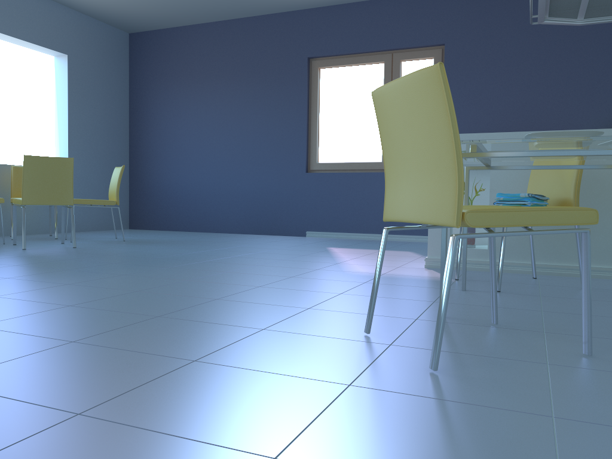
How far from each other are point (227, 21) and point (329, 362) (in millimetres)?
5721

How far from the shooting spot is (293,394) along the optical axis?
1054 millimetres

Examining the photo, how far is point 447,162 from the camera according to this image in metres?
1.22

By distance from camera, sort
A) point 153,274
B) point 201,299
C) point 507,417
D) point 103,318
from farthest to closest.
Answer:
point 153,274
point 201,299
point 103,318
point 507,417

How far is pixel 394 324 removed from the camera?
1.69 metres

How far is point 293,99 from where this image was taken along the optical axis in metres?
5.91

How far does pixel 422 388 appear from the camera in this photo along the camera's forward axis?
1103mm

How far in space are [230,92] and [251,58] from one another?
46 centimetres

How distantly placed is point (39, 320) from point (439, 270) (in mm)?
2157

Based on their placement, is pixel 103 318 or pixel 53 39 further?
pixel 53 39

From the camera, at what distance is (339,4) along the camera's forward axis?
18.5ft

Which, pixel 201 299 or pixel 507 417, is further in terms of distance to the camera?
pixel 201 299

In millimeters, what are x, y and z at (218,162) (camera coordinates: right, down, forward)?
(-1043, -794, 6314)

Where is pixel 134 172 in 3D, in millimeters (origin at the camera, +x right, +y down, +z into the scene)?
(-2209, -734, 6812)

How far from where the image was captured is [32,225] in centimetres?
555

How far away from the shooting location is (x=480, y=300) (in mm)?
2124

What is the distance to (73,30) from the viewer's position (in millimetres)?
5945

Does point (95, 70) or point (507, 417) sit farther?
point (95, 70)

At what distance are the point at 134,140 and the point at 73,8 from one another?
165cm

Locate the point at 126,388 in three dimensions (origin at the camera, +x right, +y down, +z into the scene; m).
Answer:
(-0.36, 0.32, 1.08)

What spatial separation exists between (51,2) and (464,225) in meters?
5.92

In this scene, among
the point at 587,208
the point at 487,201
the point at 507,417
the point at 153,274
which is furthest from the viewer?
the point at 487,201

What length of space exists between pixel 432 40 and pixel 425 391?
486cm
